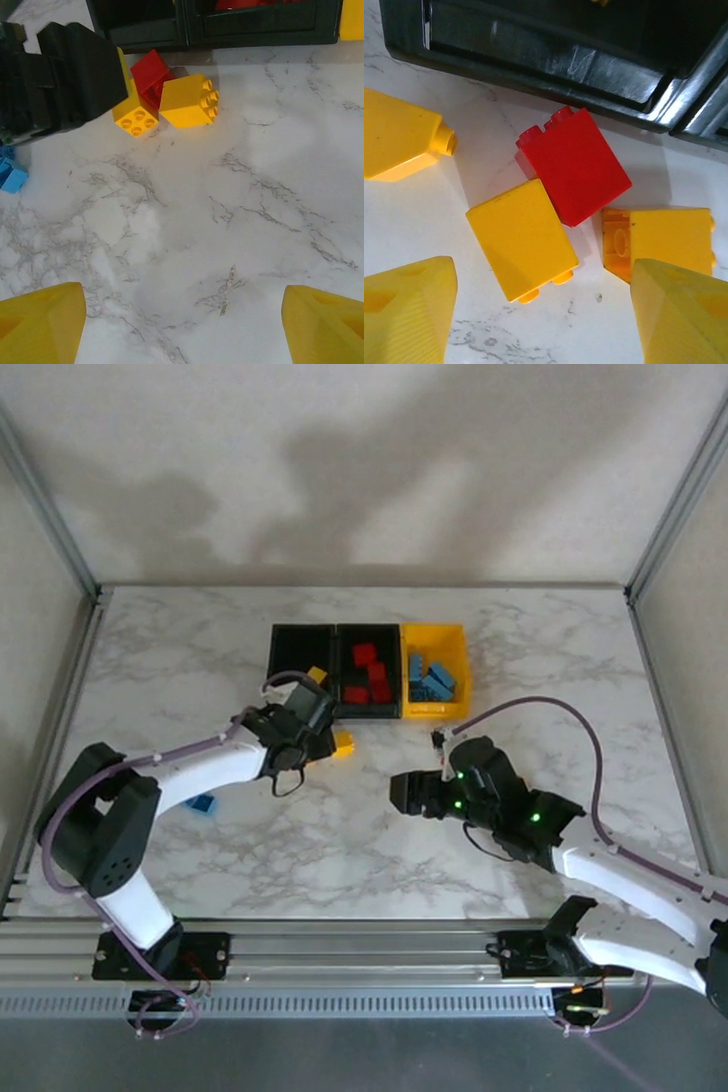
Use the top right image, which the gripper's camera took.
The left/right gap between the gripper fingers and the red brick at <574, 174> measures 1.2 centimeters right.
For the fingertips to be even with the red brick at <574, 174>, the arm must advance 3.7 centimeters.
To line up on the red brick at <574, 174>, the camera view shows the gripper should go up.
